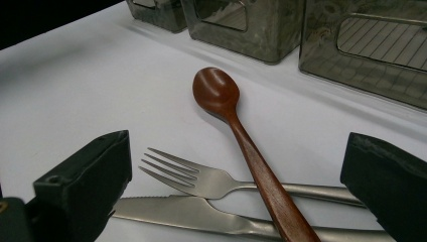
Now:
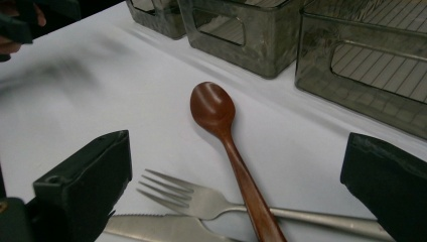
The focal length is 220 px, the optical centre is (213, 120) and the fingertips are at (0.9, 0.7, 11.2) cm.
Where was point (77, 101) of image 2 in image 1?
[75, 92]
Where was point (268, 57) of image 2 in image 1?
[271, 43]
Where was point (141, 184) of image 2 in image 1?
[144, 162]
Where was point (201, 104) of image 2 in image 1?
[204, 87]
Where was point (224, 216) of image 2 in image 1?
[231, 194]
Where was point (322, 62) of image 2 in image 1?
[328, 40]
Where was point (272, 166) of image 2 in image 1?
[281, 145]
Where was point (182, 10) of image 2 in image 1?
[183, 1]
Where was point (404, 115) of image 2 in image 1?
[415, 90]
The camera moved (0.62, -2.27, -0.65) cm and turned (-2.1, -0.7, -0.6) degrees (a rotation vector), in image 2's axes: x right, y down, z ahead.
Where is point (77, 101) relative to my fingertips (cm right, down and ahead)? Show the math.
Same point in image 1: (75, 92)
Lens distortion: small
With the camera's turn undone = (75, 92) rotated by (2.1, 0.7, 0.6) degrees = (78, 83)
Parallax in y = 83 − 101 = -18 px
Pixels from centre = 83 − 120 = -37 px
Depth = (focal length × move down − pixels from centre × move ahead) / parallax = (220 × (-2.27) − (-37) × (-0.65)) / (-18) = (-499.4 − 24.05) / (-18) = -523.45 / (-18) = 29.1 cm
Right of the camera ≈ -18.2 cm
Down from the camera ≈ -2.6 cm
Offset = (right, down, depth) − fingertips = (-18.2, -2.6, 29.1) − (0.9, 0.7, 11.2) = (-19.1, -3.3, 17.9) cm
Is that point where the fingertips would close? no
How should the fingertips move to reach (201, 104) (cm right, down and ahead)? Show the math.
Same point in image 1: (204, 87)
Lens distortion: small
With the camera's turn undone = (204, 87) rotated by (2.1, 0.7, 0.6) degrees = (207, 79)
Parallax in y = 79 − 104 = -25 px
Pixels from centre = 79 − 120 = -41 px
Depth = (focal length × move down − pixels from centre × move ahead) / parallax = (220 × (-2.27) − (-41) × (-0.65)) / (-25) = (-499.4 − 26.65) / (-25) = -526.05 / (-25) = 21.0 cm
Right of the camera = (x − centre x) × depth / focal length = (201 − 213) × 21.0 / 220 = -1.1 cm
Down from the camera = (y − centre y) × depth / focal length = (104 − 120) × 21.0 / 220 = -1.5 cm
Offset = (right, down, depth) − fingertips = (-1.1, -1.5, 21.0) − (0.9, 0.7, 11.2) = (-2.0, -2.2, 9.8) cm
Is that point where the fingertips would close? no
